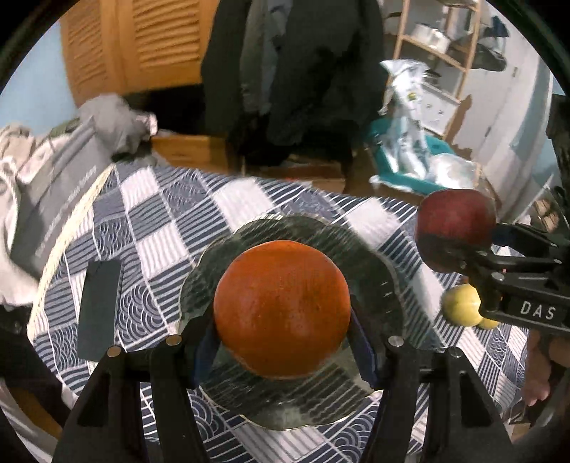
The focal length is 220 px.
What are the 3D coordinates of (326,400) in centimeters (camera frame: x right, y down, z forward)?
(4.9, 18.1, 19.5)

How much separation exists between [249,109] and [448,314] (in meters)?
0.61

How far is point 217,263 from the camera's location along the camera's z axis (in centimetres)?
28.4

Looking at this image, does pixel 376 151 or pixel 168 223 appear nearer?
pixel 168 223

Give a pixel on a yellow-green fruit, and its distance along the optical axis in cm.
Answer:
(461, 310), 22.7 cm

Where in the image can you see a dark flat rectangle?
(97,313)

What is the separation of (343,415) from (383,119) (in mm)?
719

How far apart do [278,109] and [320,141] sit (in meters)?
0.25

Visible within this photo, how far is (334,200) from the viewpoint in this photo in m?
0.33

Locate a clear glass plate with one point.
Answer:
(377, 263)

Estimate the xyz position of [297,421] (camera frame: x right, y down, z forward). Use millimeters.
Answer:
(15, 199, 178)

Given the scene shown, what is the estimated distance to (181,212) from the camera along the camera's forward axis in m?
0.32

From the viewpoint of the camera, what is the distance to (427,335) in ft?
0.77

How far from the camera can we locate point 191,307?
0.25m

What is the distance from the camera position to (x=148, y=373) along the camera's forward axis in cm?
5.8

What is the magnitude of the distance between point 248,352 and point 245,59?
55.2cm

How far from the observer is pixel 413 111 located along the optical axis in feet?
1.29

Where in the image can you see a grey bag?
[60, 185]

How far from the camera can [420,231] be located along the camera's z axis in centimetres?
12.6

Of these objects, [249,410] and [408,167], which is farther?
[408,167]
